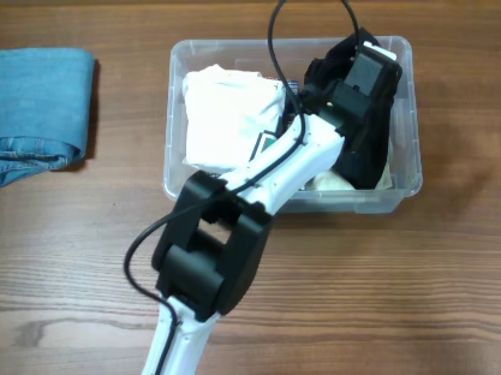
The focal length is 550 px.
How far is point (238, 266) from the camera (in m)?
0.520
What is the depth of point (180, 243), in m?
0.536
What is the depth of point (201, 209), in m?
0.522
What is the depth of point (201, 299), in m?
0.545
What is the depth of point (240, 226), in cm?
51.2
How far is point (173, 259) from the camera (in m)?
0.543
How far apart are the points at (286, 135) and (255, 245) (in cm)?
16.0
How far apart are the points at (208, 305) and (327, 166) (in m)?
0.227
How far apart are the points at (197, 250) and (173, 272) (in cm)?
3.3
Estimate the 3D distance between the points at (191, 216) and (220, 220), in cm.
4.4
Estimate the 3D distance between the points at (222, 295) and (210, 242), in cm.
5.8
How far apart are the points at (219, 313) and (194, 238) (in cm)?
7.9
